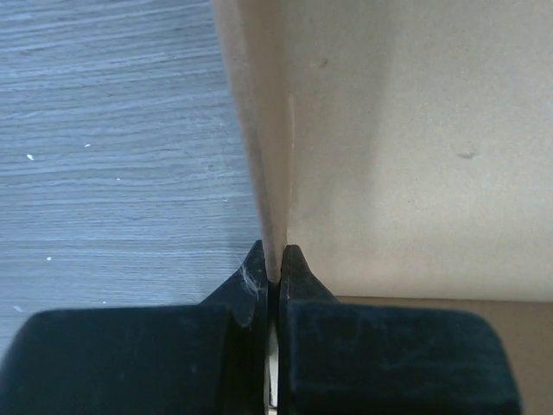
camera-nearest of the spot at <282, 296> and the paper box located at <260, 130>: The spot at <282, 296>
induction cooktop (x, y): No induction cooktop in view
